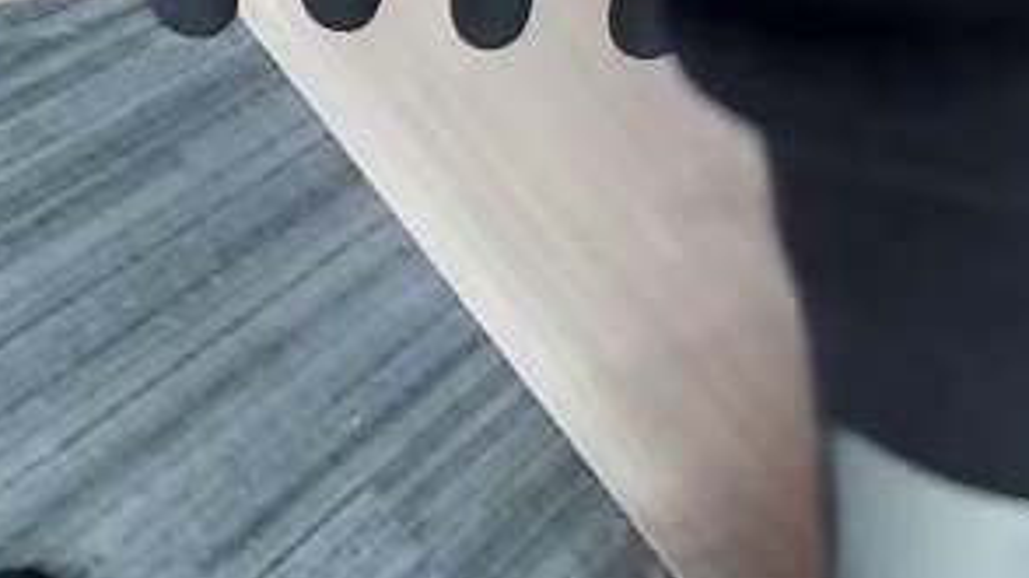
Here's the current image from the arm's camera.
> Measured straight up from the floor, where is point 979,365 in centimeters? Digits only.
54.3
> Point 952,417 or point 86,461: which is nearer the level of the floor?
point 86,461
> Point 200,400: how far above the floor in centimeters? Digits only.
0.0
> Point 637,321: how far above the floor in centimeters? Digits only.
5.8
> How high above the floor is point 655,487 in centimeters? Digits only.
3.4
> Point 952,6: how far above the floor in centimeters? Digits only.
55.1
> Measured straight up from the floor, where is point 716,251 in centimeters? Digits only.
6.1
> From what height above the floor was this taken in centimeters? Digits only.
58.2
